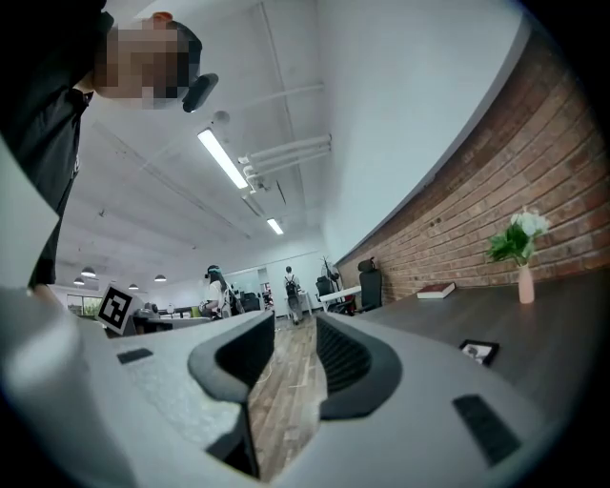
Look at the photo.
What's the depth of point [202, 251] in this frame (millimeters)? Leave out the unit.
4785
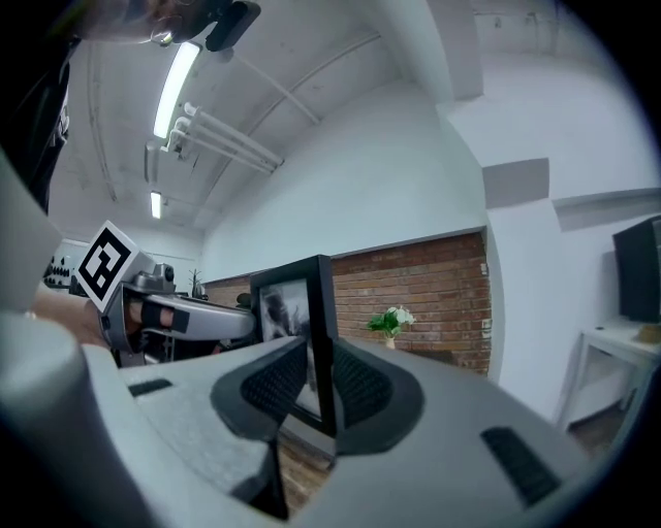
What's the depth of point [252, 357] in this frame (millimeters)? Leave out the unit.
71
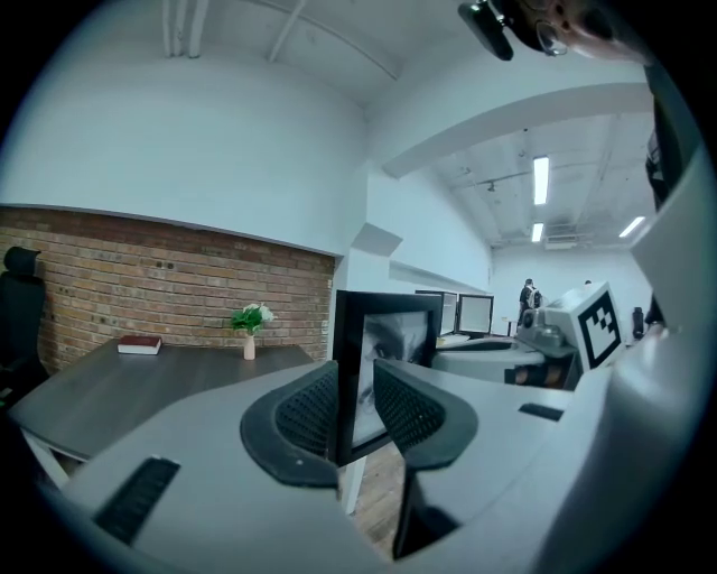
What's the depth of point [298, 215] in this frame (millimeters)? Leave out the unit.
998
